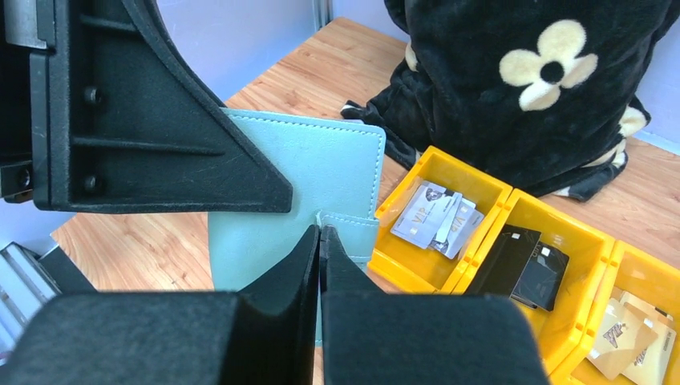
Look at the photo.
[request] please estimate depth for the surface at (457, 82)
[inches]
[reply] 16.5 in
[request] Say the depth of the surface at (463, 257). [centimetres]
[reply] 38.3 cm
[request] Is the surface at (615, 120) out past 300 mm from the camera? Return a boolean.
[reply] true
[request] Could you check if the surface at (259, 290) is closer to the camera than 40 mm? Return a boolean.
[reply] false
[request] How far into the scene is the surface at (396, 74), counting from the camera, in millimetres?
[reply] 547 mm
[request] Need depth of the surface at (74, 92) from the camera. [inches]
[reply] 4.2 in
